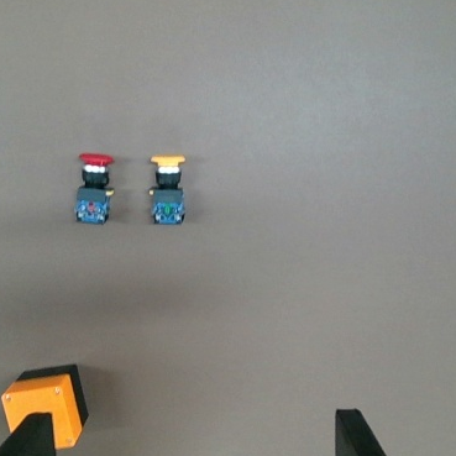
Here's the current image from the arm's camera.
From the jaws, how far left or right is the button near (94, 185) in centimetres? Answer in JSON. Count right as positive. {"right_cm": -13.7}
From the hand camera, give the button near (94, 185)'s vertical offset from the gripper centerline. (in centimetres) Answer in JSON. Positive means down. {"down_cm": -8.3}
